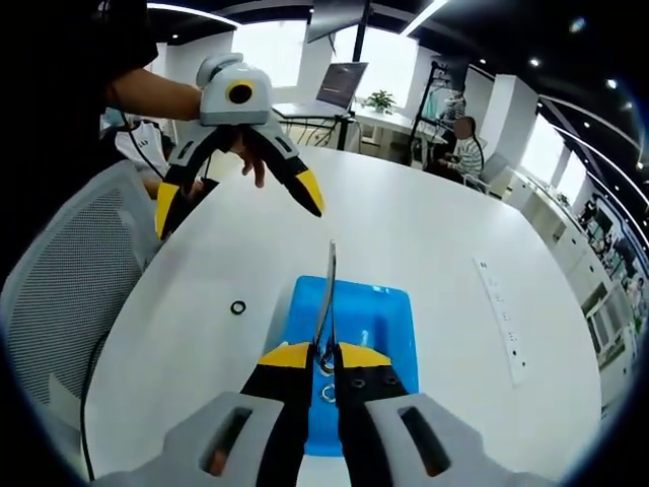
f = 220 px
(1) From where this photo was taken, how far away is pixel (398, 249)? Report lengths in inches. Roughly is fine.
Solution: 14 in
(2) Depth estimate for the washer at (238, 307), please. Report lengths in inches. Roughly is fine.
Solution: 9 in
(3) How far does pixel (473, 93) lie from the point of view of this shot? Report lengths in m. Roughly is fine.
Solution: 2.43 m
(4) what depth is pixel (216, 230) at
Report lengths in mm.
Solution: 324 mm
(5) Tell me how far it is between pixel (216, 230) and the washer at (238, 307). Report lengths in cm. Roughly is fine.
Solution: 16 cm
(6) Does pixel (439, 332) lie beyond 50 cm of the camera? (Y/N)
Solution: N
